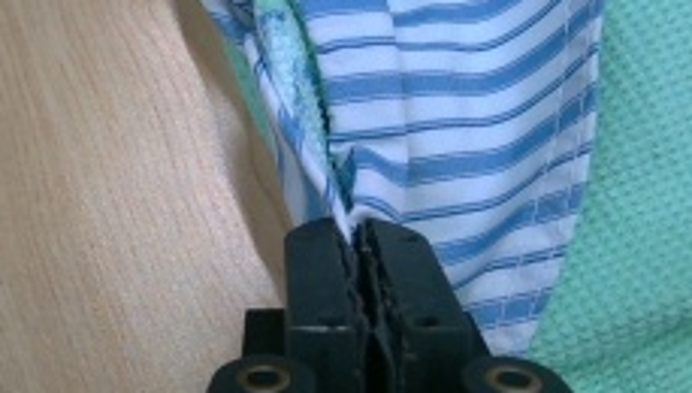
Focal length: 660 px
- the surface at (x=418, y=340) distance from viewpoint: 2.9 in
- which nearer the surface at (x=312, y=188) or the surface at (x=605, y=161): The surface at (x=312, y=188)
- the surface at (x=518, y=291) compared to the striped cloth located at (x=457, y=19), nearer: The surface at (x=518, y=291)
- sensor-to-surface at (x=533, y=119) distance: 5.4 in
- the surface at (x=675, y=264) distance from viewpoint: 5.2 in
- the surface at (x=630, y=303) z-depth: 5.1 in
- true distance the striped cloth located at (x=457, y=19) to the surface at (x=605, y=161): 1.7 in
